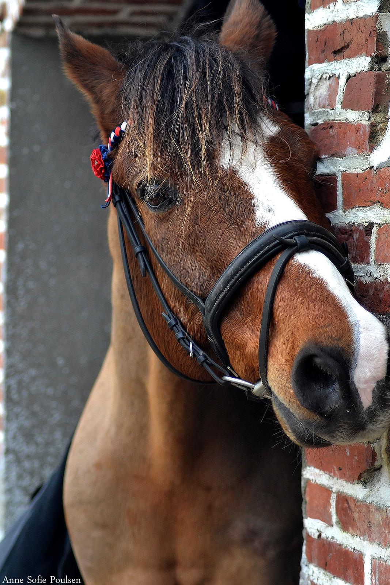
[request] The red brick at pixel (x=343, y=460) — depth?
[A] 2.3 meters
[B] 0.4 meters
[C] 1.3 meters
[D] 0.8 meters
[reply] C
